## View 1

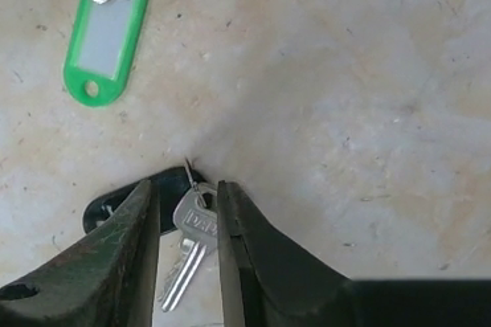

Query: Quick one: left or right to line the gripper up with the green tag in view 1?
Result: left
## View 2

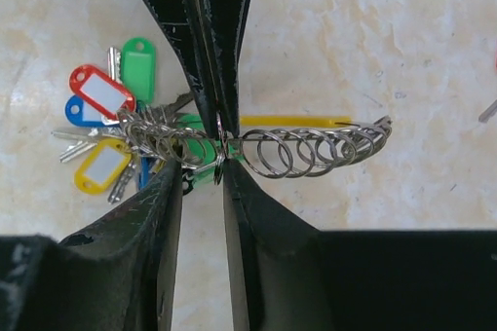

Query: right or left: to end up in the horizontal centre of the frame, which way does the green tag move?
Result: right
